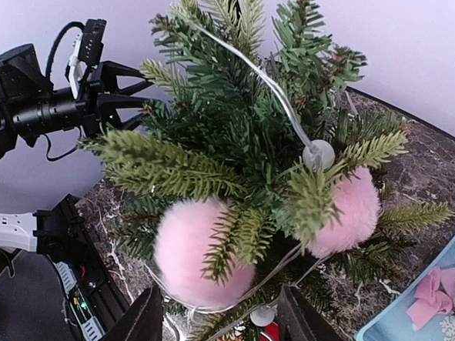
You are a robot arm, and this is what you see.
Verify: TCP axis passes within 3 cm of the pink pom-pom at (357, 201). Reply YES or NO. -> NO
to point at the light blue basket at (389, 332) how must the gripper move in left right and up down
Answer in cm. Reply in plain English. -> Needs 25.6 cm to the right and 26.0 cm down to point at the light blue basket at (389, 332).
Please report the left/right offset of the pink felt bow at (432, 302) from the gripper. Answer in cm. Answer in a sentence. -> I'd say 32.3 cm to the right.
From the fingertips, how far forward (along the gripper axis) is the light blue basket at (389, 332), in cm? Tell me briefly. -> 8.9 cm from the fingertips.
